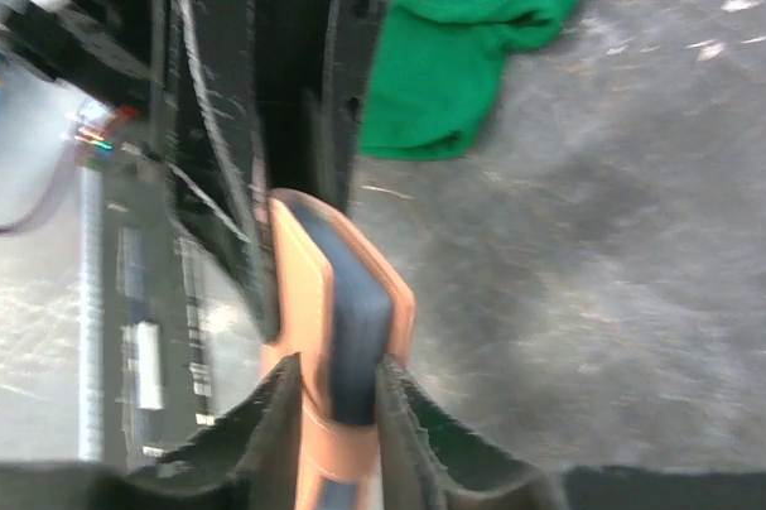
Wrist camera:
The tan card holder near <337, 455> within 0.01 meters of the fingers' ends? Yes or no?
no
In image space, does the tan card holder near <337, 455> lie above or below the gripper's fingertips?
below
